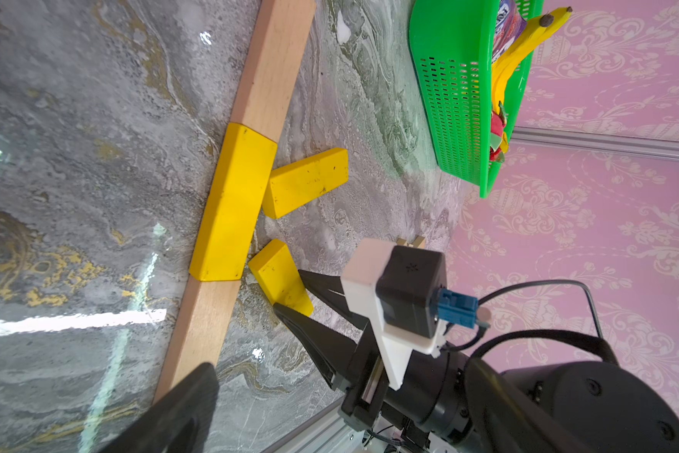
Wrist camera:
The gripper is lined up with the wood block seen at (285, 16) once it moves 1.3 in to the left and 4.8 in up.
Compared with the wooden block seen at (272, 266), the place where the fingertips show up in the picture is lower.
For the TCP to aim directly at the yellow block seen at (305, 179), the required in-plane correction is 1.1 in to the left and 1.0 in up.
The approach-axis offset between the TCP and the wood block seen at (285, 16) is 5.1 in.
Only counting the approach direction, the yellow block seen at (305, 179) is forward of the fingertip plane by 5.3 in.
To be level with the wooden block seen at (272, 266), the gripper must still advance 4.0 in.
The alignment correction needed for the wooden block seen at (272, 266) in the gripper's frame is 2.1 in to the left and 1.1 in down.
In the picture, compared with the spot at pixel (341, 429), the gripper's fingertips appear higher.
